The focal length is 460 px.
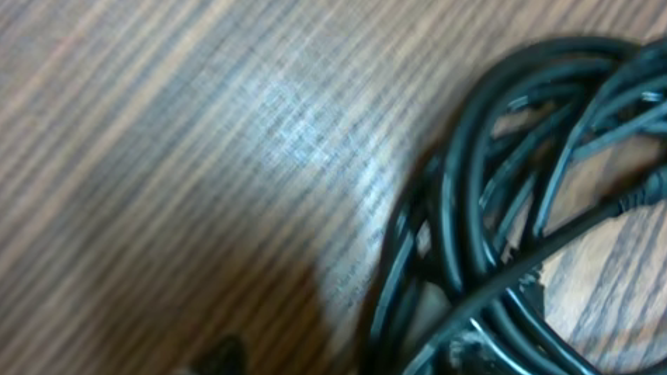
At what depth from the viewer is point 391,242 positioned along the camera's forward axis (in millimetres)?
113

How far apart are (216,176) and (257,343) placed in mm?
42

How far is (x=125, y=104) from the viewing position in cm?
11.1

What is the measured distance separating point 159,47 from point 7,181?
0.154ft

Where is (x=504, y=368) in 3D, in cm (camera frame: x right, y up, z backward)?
(3.8, -4.0, -9.7)

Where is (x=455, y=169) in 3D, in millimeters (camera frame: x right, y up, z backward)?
(27, 4, -101)

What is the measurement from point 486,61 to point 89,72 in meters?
0.10

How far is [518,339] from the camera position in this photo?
9.6cm

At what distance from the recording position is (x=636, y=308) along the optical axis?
0.397 feet

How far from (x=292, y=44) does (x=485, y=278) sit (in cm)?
7.3

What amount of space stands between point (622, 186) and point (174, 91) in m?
0.12

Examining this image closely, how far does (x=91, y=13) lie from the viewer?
0.11 meters

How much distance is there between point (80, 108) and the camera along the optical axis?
0.11 m

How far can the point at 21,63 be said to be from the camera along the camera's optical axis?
4.32 inches

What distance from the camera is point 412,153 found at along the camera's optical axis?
0.386 ft

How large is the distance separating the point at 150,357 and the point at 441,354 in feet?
0.22

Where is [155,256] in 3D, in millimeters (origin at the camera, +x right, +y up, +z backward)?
(-42, -16, -110)

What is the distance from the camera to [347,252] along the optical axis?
114mm
